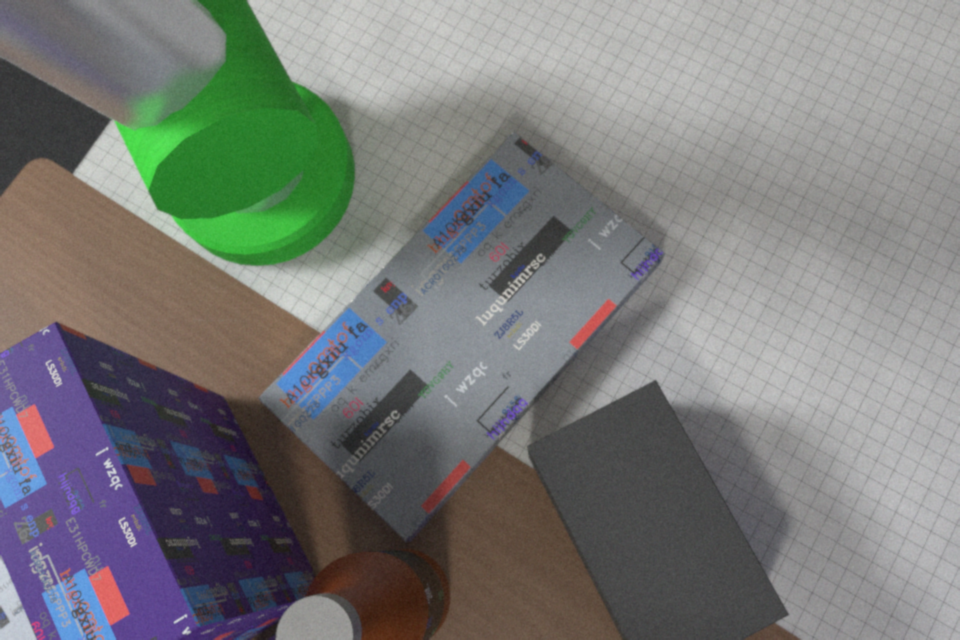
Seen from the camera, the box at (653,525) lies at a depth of 0.491 m.
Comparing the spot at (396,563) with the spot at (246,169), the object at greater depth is the spot at (246,169).
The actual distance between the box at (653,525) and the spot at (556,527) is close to 0.092 m.
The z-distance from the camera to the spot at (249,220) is 0.596 m.
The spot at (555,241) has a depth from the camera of 0.589 m.
